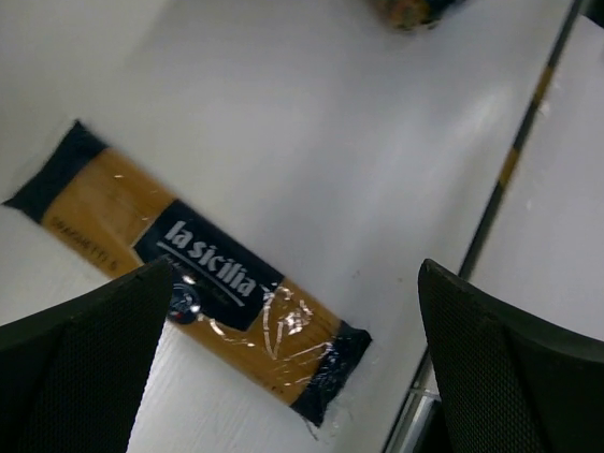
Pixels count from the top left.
From this vantage point, how far off is the point at (204, 275)? Round it. Say it as you would aloud. -> thirty-one centimetres
Depth to the point at (169, 356), please. Round it. Say it as you would aloud. -> thirty-two centimetres
Compute the depth of the point at (1, 260) in camera coordinates. Round it. Say it as you would aloud. -> thirty-one centimetres
How far is the point at (204, 275) located from the point at (289, 426)? Round it. Say it as you would aloud. -> fourteen centimetres
What's the depth of the point at (32, 8) in this frame? Round it. Say it as you would aloud. -> thirty-four centimetres
How far away does the point at (289, 426) sit from the point where this was shot? Round it. Say it as you would aloud. -> thirty-three centimetres
Could you tell me how far apart the point at (1, 260) and the point at (32, 8) really are? Round it. Say it as you would aloud. -> twenty centimetres
